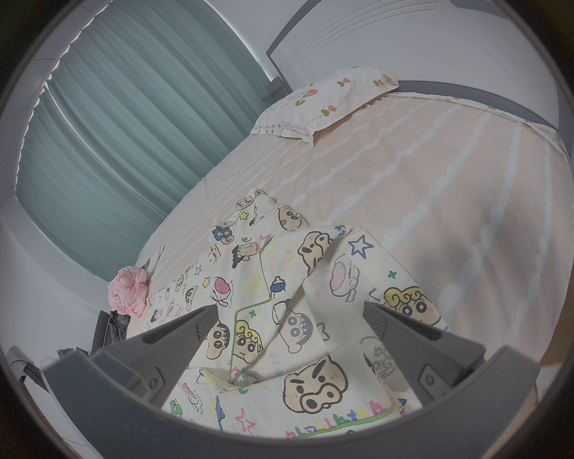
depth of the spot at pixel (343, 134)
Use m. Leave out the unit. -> 0.310
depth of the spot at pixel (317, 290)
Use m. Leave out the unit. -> 0.141
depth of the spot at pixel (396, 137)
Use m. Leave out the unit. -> 0.216
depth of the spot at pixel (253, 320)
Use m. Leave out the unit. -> 0.158
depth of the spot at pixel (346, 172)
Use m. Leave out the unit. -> 0.235
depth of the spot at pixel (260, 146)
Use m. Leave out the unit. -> 0.611
